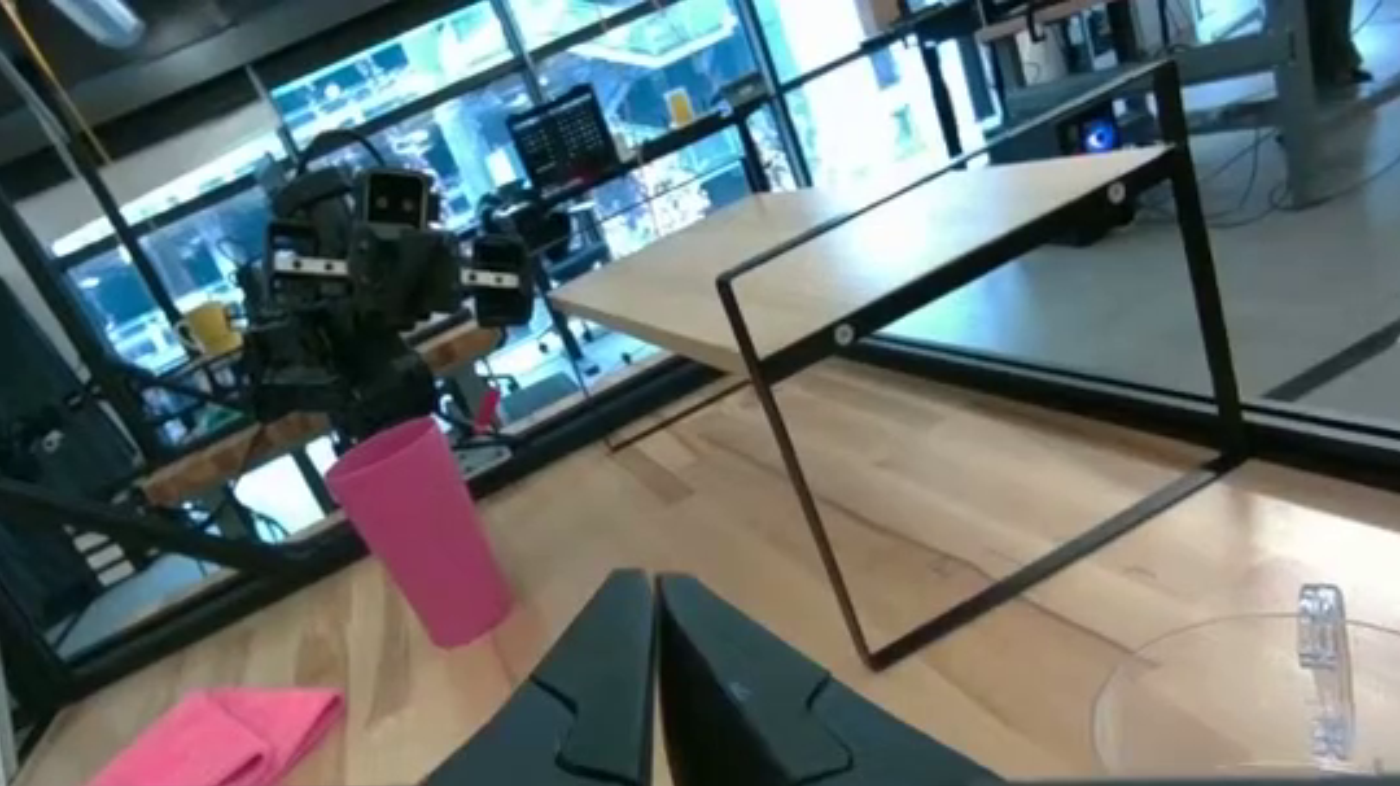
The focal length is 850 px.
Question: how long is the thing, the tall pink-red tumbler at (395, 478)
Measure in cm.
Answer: Approximately 14.5cm.

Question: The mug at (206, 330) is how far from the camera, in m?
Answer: About 1.990m.

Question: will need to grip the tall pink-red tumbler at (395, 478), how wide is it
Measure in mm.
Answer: roughly 64mm

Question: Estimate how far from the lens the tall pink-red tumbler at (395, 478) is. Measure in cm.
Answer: The tall pink-red tumbler at (395, 478) sits about 49.0cm away.

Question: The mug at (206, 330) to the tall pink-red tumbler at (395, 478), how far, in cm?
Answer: 172.8cm or so.

